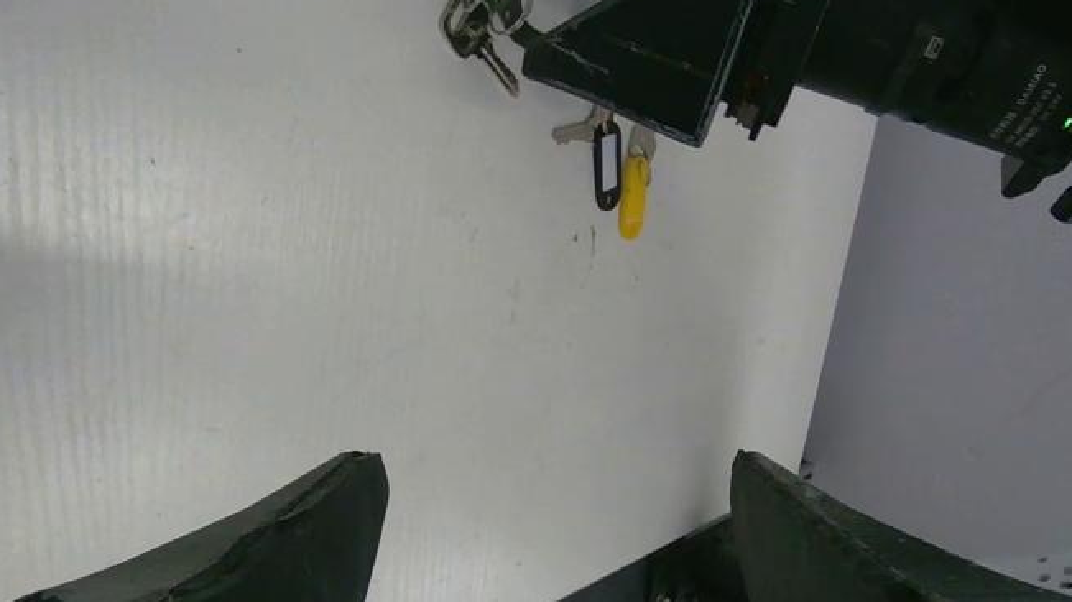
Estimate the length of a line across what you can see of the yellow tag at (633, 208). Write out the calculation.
Actual size ≈ 4.9 cm
Opposite edges: (630, 240), (638, 157)
Size in pixels = √((638 - 630)² + (240 - 157)²) = 83 px
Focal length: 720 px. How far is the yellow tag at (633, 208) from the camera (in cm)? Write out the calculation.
Distance from the camera = focal length · actual size / size in pixels = 720 · 4.9 / 83 = 42.5 cm
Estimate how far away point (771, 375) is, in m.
0.70
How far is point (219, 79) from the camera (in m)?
0.23
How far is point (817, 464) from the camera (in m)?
0.89
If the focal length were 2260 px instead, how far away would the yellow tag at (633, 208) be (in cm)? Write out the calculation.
Distance from the camera = focal length · actual size / size in pixels = 2260 · 4.9 / 83 = 133.4 cm
